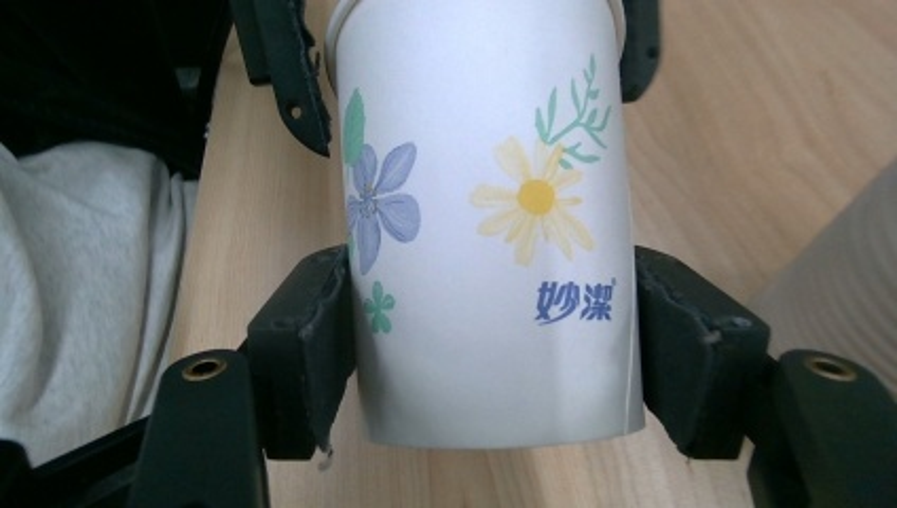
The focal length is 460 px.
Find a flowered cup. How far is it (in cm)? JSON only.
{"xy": [474, 79], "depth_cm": 7.4}
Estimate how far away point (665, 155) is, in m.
0.23
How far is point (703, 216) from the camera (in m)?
0.21
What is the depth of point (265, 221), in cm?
24.7
